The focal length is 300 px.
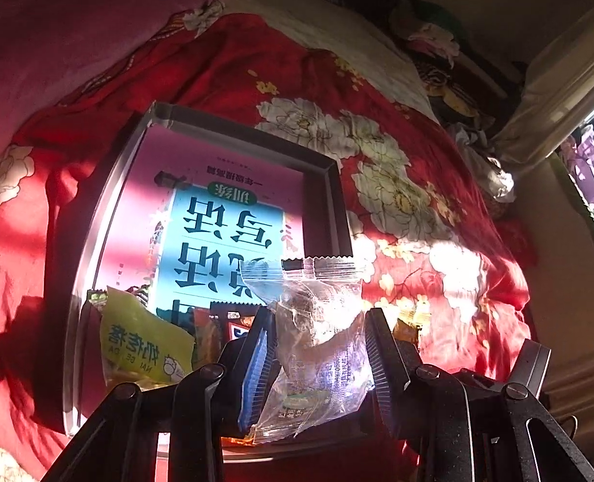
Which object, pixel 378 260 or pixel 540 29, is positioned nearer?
pixel 378 260

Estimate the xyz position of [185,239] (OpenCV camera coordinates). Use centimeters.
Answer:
(-9.3, -0.1, 23.9)

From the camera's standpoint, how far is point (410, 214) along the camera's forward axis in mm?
409

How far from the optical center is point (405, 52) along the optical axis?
4.368 feet

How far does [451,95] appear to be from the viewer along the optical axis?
1.400 meters

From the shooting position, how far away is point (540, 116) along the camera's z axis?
1230 millimetres

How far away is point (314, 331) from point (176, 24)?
19.94 inches

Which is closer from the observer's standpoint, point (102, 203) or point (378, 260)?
point (102, 203)

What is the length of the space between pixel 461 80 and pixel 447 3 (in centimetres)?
65.2

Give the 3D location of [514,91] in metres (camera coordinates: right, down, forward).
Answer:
(1.370, -0.971, 1.368)

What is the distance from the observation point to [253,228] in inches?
10.91

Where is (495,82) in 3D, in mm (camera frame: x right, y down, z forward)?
(1207, -996, 1364)

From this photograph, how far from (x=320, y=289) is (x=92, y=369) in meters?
0.168

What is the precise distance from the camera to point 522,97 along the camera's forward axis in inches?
51.42

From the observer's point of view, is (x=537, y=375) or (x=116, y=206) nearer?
(x=537, y=375)

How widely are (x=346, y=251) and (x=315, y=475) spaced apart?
8.14 inches

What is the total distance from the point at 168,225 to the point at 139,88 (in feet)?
0.610

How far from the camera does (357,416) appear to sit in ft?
0.686

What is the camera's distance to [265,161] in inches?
12.77

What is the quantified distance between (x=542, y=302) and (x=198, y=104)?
1.821 m

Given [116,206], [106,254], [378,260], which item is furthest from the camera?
[378,260]

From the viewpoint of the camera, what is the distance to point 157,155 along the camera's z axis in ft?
0.855

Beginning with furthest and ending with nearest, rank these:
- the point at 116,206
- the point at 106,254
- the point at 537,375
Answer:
the point at 116,206, the point at 106,254, the point at 537,375
